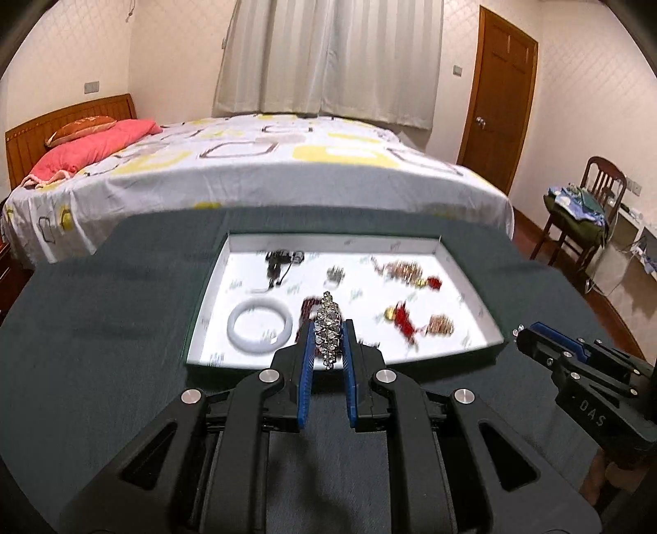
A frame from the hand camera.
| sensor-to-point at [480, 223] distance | 61.6 centimeters |
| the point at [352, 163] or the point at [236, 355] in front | The point at [236, 355] |
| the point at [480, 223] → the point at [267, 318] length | 63.2 centimeters |
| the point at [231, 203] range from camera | 52.7 centimeters |
